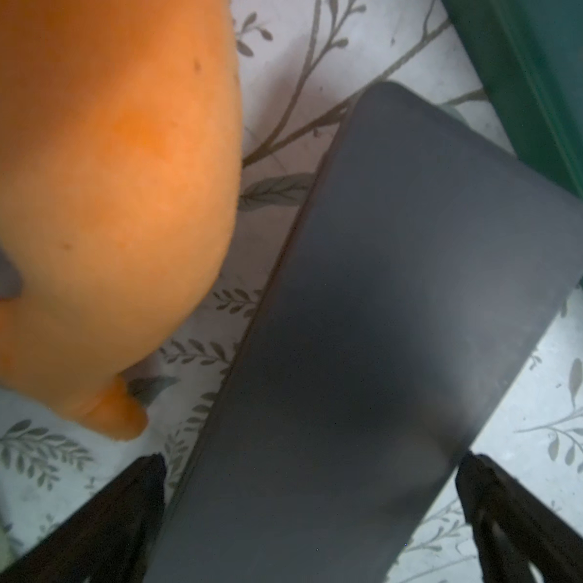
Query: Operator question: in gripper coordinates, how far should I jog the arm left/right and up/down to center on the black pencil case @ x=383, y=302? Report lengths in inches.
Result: right 0.6 / up 2.0
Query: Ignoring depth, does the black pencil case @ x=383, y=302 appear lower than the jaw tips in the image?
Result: no
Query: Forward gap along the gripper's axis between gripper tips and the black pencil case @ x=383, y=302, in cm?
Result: 0.6
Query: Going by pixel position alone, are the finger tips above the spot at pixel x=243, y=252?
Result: no
